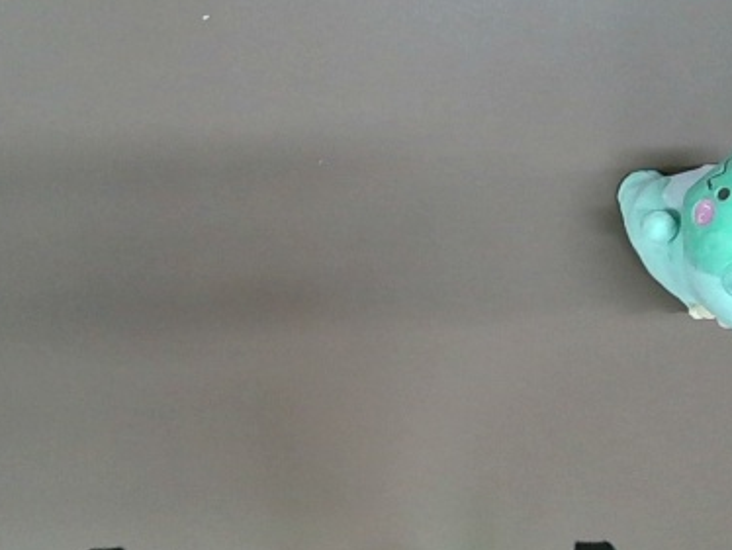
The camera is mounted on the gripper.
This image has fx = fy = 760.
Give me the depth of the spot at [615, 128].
0.591 metres

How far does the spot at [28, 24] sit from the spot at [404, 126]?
0.295 metres

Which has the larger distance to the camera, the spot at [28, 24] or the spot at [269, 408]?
the spot at [269, 408]

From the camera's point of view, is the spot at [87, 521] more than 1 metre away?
no

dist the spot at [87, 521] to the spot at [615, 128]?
0.593 metres

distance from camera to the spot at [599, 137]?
0.594 metres

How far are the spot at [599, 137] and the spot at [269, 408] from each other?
0.364 metres

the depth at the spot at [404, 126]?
0.597 metres

